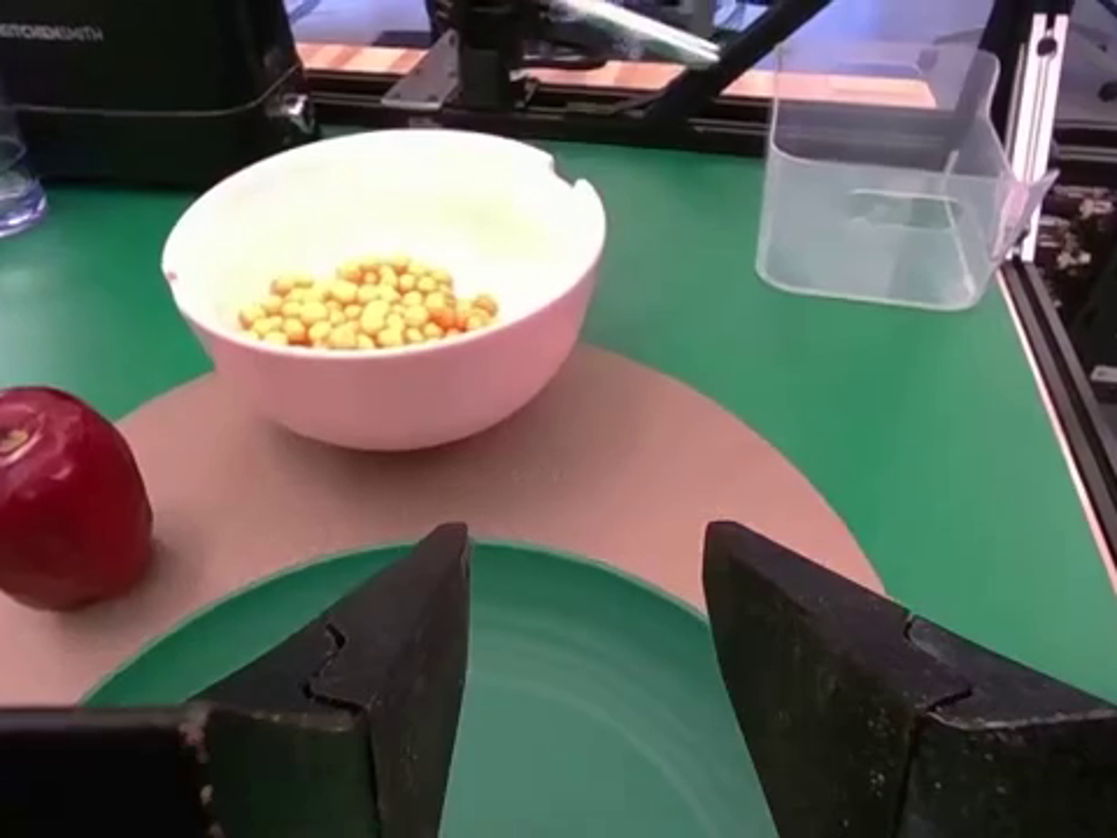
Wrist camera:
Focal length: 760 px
- camera range to the plate (cm): 23.6
- depth to the round beige placemat (cm): 34.0
- the white bowl real width (cm): 16.8
- closer: the white bowl or the red apple: red apple
